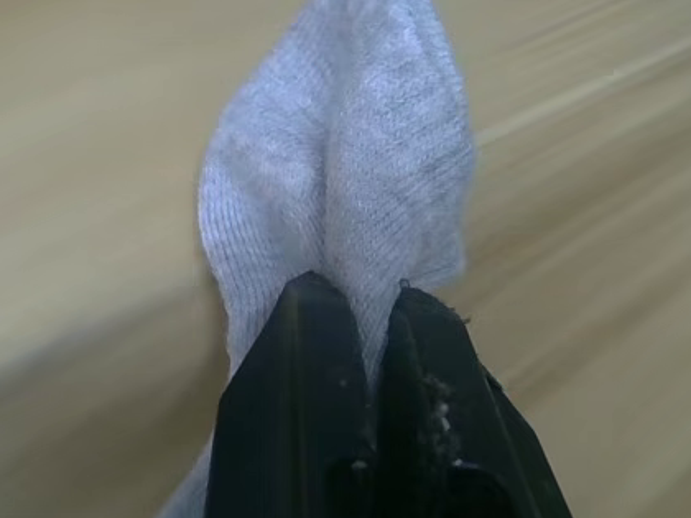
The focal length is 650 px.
Find a light grey sock and give the pixel. Not visible? Then just say "null". -> (339, 180)
How far away does the surface at (594, 272) sit from the point where this was shot in centimetres? -> 17.0
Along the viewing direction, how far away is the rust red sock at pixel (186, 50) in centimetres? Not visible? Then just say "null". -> null
For this image, determine the depth of the surface at (377, 60). Measure in centimetres. -> 9.7
